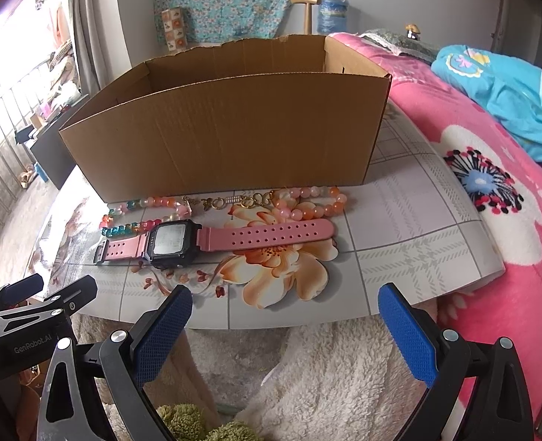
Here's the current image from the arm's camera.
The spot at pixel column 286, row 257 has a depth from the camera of 173 mm.
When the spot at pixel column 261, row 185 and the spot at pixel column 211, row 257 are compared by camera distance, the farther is the spot at pixel column 261, row 185.
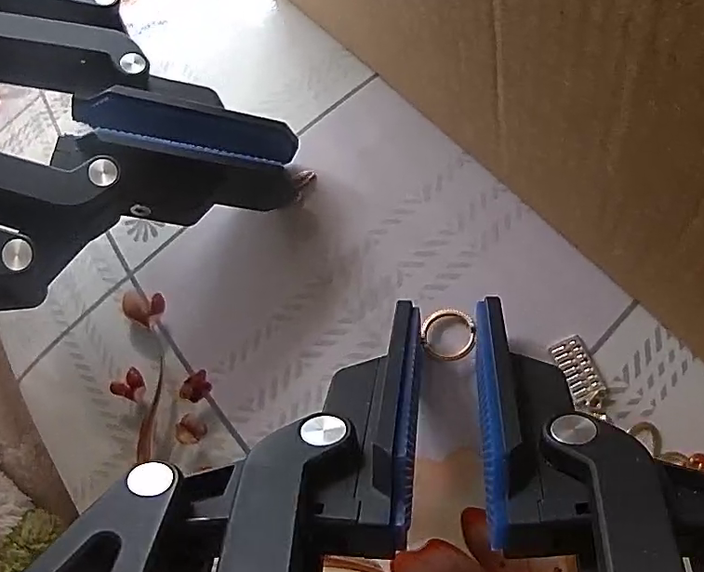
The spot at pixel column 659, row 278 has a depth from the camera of 105 mm.
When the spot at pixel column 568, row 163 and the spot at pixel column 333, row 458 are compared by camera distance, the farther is the spot at pixel column 568, row 163.
